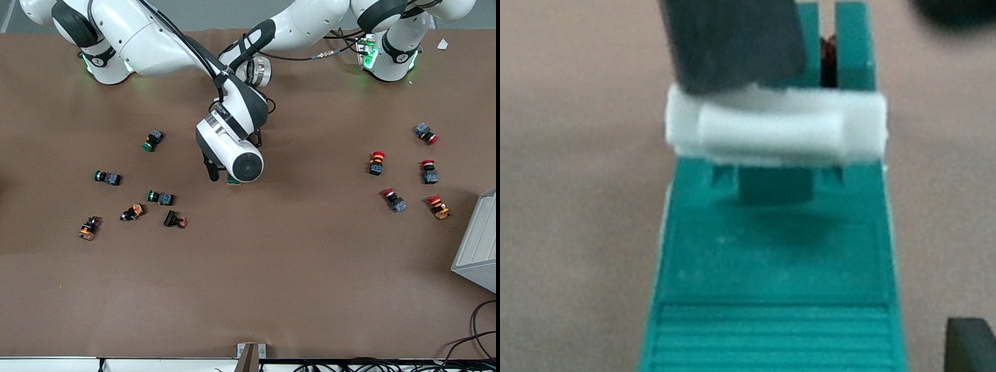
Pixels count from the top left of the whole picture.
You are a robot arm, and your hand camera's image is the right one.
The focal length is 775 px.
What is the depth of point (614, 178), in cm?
20.4
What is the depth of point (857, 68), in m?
0.16
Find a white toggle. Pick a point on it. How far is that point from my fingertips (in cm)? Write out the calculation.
Where the fingertips would meet: at (714, 363), depth ~ 16.4 cm
White toggle: at (777, 128), depth ~ 12.7 cm
Ahead = object depth - fingertip depth = 12.7 - 16.4 = -3.7 cm
Right of the fingertips ~ 1.3 cm
Down from the fingertips ~ -5.3 cm
Straight-line distance = sqrt(ahead**2 + right**2 + down**2) = sqrt((-3.7)**2 + 1.3**2 + (-5.3)**2) = 6.6 cm
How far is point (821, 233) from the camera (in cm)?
14.2
